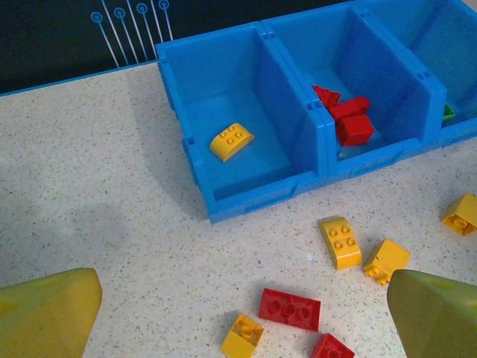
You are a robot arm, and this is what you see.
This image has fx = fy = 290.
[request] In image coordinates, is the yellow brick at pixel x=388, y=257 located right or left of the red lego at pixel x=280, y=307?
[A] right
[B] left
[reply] [A] right
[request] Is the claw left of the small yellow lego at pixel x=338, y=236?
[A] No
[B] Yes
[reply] [B] Yes
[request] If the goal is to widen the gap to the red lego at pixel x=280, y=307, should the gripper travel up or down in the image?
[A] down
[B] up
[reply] [B] up
